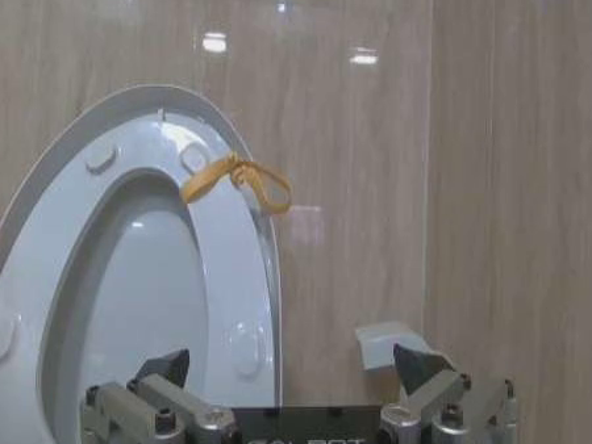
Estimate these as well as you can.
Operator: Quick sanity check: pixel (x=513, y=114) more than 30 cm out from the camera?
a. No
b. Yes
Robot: b
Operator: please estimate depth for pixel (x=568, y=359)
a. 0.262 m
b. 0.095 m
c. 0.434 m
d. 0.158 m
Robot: c
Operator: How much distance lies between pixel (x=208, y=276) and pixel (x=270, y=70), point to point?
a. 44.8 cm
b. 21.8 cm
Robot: a
